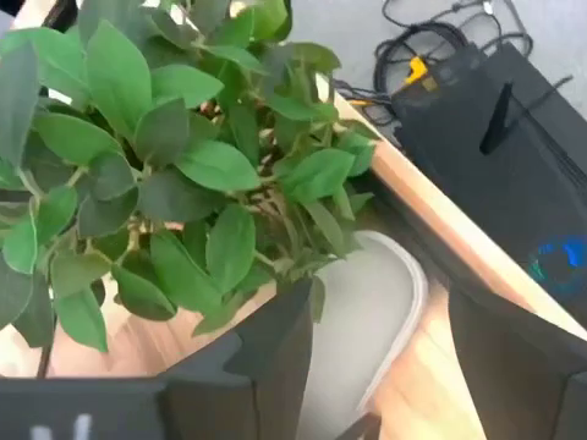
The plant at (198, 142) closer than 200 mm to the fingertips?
Yes
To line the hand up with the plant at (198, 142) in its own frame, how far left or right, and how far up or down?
Left by 78 mm, up by 27 mm
